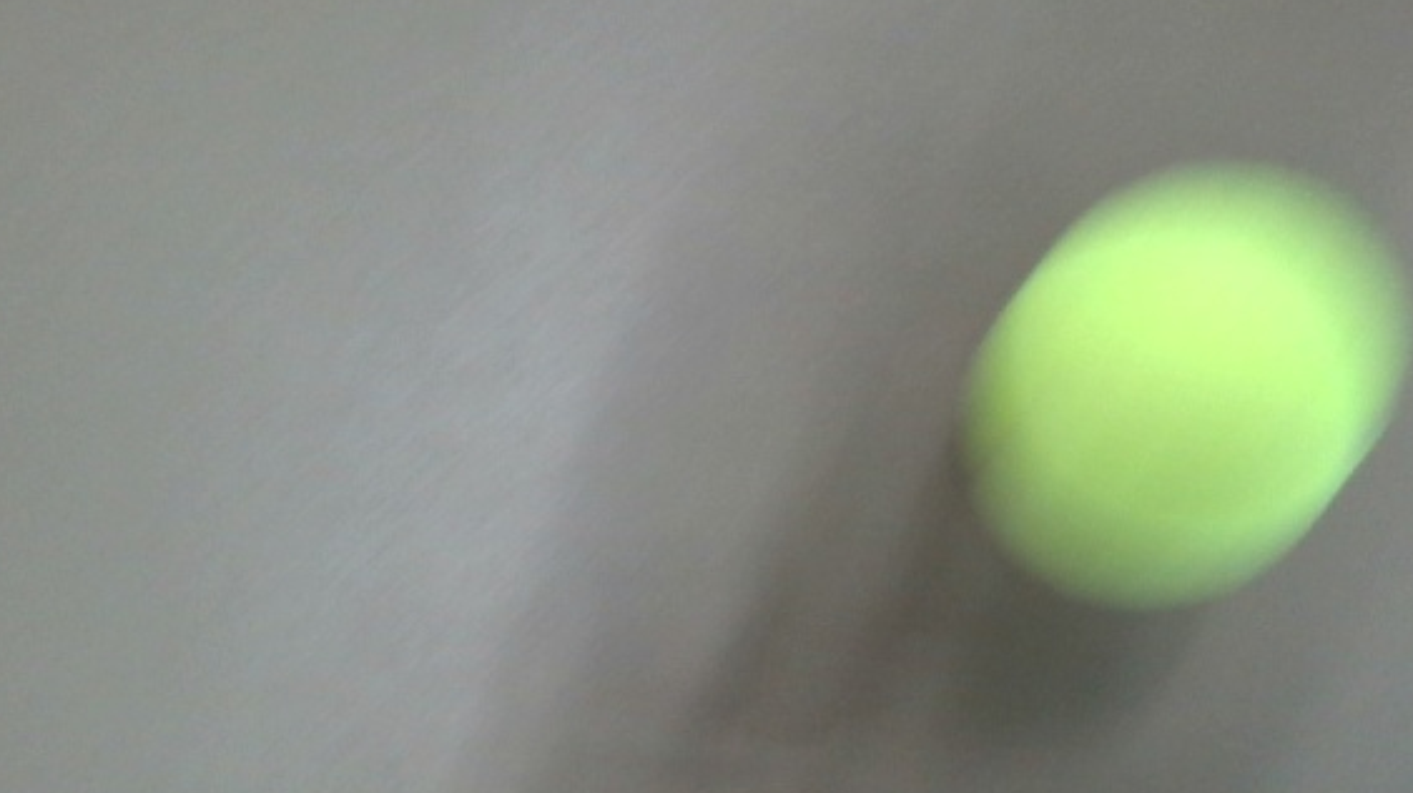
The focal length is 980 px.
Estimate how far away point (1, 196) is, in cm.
19.2
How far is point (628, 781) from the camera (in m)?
0.21
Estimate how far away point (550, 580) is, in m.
0.20
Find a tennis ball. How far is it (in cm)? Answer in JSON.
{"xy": [1185, 380], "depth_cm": 15.0}
